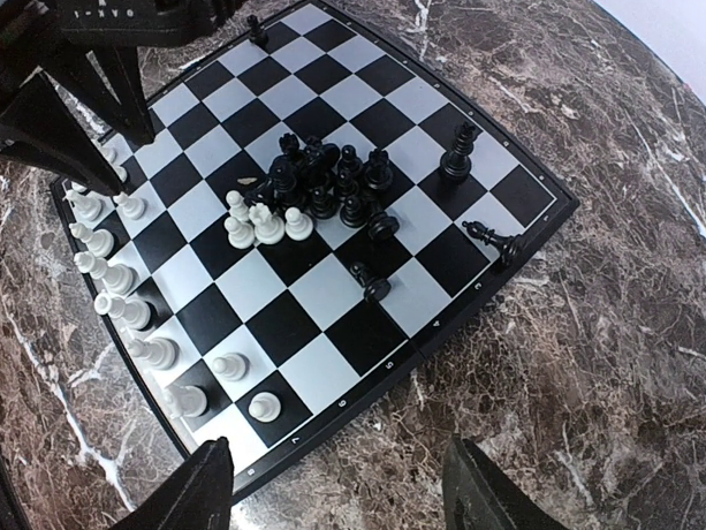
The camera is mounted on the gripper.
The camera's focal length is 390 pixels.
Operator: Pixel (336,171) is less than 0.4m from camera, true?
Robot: yes
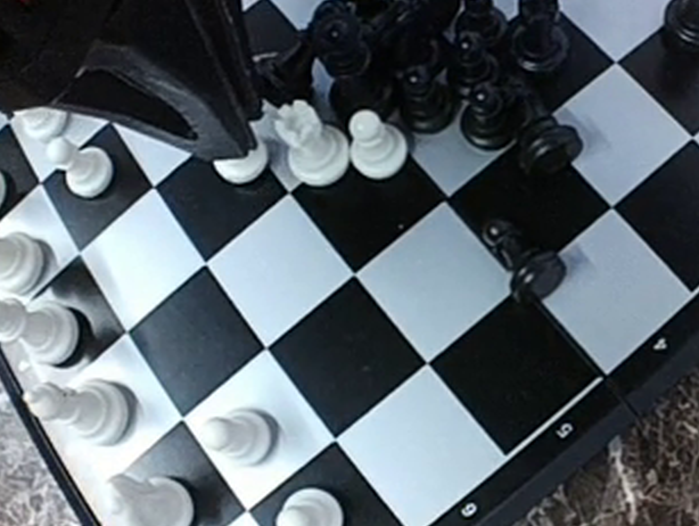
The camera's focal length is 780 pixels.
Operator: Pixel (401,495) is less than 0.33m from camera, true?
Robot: yes
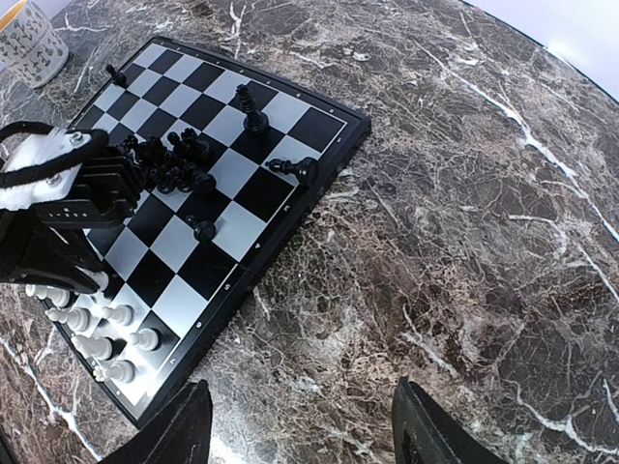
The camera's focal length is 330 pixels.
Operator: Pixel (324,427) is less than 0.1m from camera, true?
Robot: no
